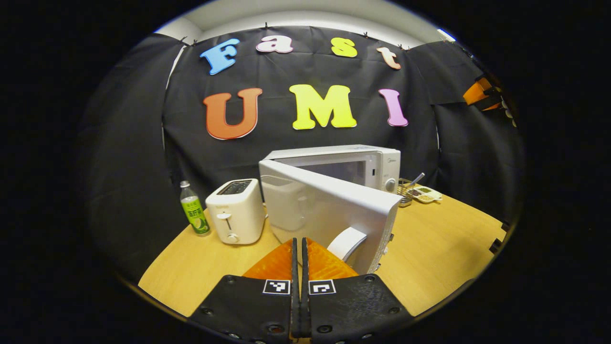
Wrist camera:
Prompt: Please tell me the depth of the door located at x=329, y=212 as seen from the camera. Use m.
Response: That's 0.16 m.

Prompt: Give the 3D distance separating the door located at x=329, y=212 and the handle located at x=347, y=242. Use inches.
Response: Roughly 2 in in a straight line.

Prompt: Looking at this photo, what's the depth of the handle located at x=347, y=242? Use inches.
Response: It's about 5 in away.

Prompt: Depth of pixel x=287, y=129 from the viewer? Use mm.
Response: 702 mm, roughly.

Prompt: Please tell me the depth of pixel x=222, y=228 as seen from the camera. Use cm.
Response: Looks like 32 cm.

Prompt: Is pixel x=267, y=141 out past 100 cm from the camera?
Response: no

